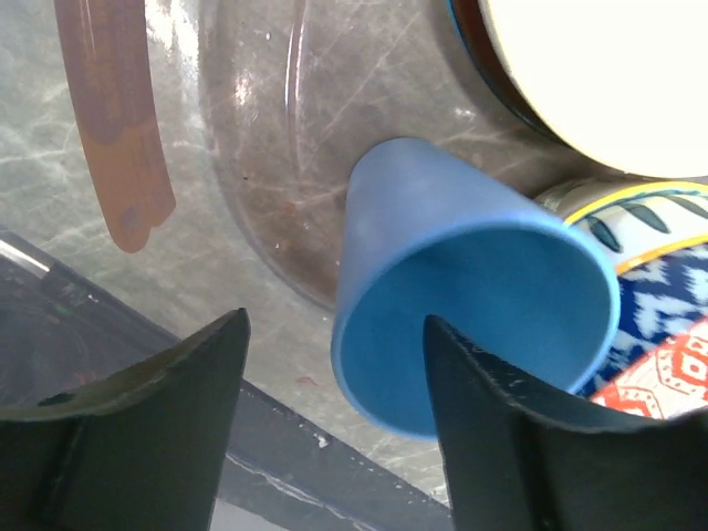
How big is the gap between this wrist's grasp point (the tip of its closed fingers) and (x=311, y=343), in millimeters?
155

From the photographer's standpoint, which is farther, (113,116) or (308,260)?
(308,260)

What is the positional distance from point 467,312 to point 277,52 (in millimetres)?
147

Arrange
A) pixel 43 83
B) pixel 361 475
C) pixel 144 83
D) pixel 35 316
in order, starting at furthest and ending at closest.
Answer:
pixel 361 475 → pixel 35 316 → pixel 43 83 → pixel 144 83

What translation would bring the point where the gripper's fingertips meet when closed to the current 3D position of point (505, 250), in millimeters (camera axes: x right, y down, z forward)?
(68, -25, 25)

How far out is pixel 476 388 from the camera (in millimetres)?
86

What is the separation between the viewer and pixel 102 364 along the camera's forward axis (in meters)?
0.286

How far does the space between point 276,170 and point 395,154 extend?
70 mm

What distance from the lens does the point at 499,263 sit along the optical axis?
17.9 cm

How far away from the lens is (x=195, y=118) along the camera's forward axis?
21.5 cm

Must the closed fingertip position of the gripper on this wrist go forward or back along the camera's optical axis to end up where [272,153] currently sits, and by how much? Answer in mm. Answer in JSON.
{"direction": "forward", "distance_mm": 78}

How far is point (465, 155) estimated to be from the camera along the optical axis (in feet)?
0.767

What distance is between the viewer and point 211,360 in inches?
4.41

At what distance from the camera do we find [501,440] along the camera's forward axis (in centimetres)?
7.0

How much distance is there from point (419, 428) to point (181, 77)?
18.8cm

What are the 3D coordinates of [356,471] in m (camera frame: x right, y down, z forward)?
(0.004, 0.179, 0.380)

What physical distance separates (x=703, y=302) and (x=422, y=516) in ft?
1.253

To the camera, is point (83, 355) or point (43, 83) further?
point (83, 355)

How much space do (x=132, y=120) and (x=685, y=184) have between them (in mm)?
211

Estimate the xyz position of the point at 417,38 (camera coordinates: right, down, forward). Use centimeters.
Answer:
(3.1, -10.8, 20.2)

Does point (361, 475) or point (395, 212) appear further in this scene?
point (361, 475)

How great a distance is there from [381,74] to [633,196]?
0.406 ft

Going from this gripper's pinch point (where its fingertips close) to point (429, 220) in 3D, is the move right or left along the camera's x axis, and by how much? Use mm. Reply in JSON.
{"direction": "right", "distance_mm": 26}

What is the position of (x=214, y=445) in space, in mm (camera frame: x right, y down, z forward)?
(-37, 47, 114)

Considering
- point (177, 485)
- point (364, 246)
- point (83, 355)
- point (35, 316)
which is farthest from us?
point (83, 355)

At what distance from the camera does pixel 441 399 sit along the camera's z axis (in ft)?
0.386

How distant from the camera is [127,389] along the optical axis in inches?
3.15
